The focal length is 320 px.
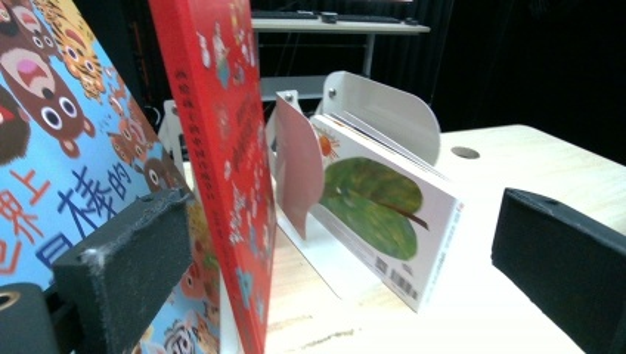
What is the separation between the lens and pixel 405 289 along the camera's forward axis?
11.41 inches

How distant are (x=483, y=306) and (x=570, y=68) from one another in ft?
4.97

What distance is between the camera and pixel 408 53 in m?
2.55

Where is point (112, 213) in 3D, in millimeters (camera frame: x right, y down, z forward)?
(-110, 20, 175)

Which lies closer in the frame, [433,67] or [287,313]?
[287,313]

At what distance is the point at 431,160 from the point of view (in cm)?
25.2

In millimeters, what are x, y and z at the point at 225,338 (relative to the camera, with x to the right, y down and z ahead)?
(-71, 130, 256)

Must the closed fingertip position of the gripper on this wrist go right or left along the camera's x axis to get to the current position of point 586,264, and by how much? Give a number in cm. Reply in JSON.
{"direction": "right", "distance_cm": 4.4}

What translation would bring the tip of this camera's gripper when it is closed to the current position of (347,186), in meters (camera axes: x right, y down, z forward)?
(0.025, 0.002, 0.204)

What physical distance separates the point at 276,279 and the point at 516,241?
261 millimetres

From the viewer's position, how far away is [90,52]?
21.7 centimetres

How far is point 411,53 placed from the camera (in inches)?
100.90

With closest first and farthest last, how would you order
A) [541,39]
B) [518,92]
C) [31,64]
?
1. [31,64]
2. [541,39]
3. [518,92]

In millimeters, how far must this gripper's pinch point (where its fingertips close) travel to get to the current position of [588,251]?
68

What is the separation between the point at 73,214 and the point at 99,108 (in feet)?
0.28

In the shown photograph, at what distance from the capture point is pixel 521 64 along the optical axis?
1.54m

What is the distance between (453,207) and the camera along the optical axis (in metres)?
0.23

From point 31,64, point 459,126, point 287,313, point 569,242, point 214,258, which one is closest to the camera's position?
point 569,242

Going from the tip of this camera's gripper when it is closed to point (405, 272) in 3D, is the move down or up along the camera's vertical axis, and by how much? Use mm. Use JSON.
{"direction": "down", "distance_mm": 77}

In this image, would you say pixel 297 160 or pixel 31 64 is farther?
pixel 297 160

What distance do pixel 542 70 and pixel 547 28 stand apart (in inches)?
6.92

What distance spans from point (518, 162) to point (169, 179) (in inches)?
21.88

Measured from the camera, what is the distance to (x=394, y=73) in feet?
8.56

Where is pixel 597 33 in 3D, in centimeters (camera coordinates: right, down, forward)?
(111.0, -56.4, 124.5)

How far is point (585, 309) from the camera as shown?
6.2 cm

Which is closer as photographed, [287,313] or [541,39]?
[287,313]

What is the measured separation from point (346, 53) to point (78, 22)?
2.11 m
